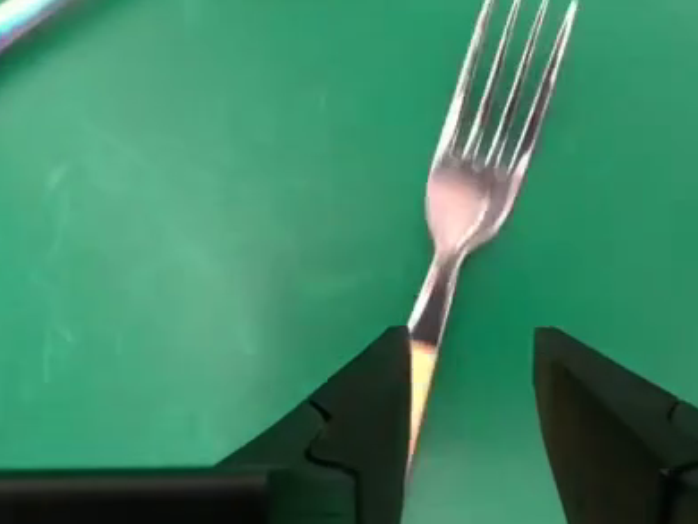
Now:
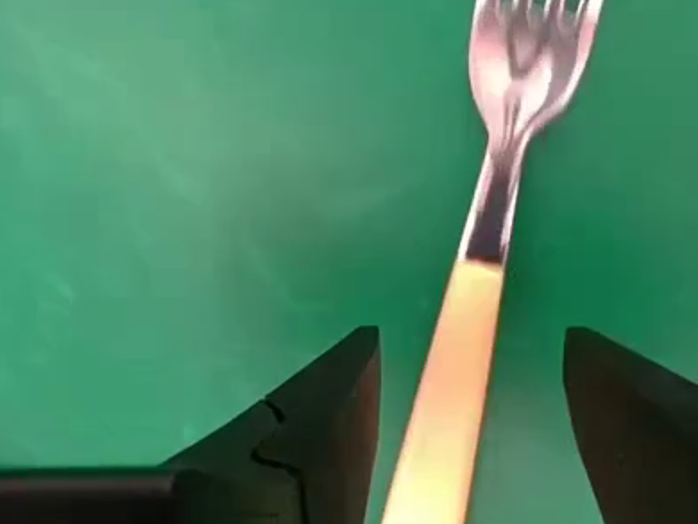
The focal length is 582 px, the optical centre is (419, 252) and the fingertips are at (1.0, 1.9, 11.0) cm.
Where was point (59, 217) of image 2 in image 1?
[82, 275]
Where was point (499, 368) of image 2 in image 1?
[427, 429]
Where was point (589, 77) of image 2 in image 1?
[515, 211]
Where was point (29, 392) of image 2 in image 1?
[22, 420]
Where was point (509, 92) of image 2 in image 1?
[454, 216]
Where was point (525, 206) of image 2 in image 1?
[458, 303]
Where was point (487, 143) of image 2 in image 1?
[434, 253]
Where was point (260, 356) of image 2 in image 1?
[236, 404]
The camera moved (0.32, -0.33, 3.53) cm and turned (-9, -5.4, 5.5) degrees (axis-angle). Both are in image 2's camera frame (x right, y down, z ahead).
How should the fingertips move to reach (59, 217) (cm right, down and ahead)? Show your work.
Same point in image 1: (82, 275)
Lens distortion: small
Without the rotation = (82, 275) rotated by (9, 5.4, -5.5) degrees = (150, 213)
Parallax in x = 150 - 59 = 91 px
Pixels from centre = 150 - 419 = -269 px
Depth = (focal length * move right - pixels from centre * move ahead) / parallax = (582 * 0.32 - (-269) * 3.53) / 91 = (186.24 - (-949.57)) / 91 = 1135.81 / 91 = 12.5 cm
Right of the camera = (x - centre x) * depth / focal length = (59 - 419) * 12.5 / 582 = -7.7 cm
Down from the camera = (y - centre y) * depth / focal length = (217 - 252) * 12.5 / 582 = -0.8 cm
From the fingertips = (right, down, depth) - fingertips = (-7.7, -0.8, 12.5) - (1.0, 1.9, 11.0) = (-8.7, -2.7, 1.5) cm
Between the fingers? no
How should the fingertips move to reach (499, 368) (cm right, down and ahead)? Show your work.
Same point in image 1: (427, 429)
Lens distortion: small
Without the rotation = (427, 429) rotated by (9, 5.4, -5.5) degrees = (493, 330)
Parallax in y = 330 - 368 = -38 px
Pixels from centre = 330 - 252 = 78 px
Depth = (focal length * move down - pixels from centre * move ahead) / parallax = (582 * (-0.33) - 78 * 3.53) / (-38) = (-192.06 - 275.34) / (-38) = -467.4 / (-38) = 12.3 cm
Right of the camera = (x - centre x) * depth / focal length = (499 - 419) * 12.3 / 582 = 1.7 cm
Down from the camera = (y - centre y) * depth / focal length = (368 - 252) * 12.3 / 582 = 2.5 cm
From the fingertips = (right, down, depth) - fingertips = (1.7, 2.5, 12.3) - (1.0, 1.9, 11.0) = (0.7, 0.6, 1.3) cm
Between the fingers? maybe
